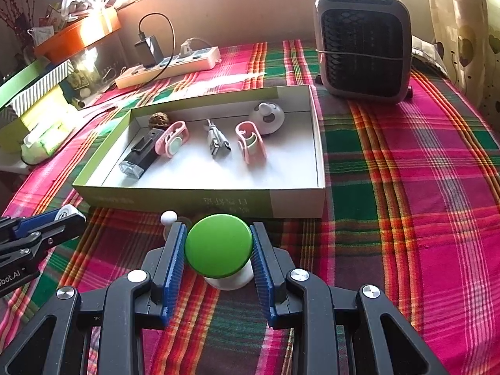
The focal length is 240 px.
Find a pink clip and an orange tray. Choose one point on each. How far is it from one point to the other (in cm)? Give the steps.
Pink clip: pixel (176, 136), depth ≈ 27.2 cm
Orange tray: pixel (77, 36), depth ≈ 48.5 cm
Difference in the image plane ≈ 43.4 cm
Depth difference = 48.5 - 27.2 = 21.3 cm
Total distance = √(difference in the image plane² + depth difference²) = √(43.4² + 21.3²) = 48.3 cm
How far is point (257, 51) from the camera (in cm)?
47.2
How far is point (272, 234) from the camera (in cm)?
17.1
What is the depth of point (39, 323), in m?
0.049
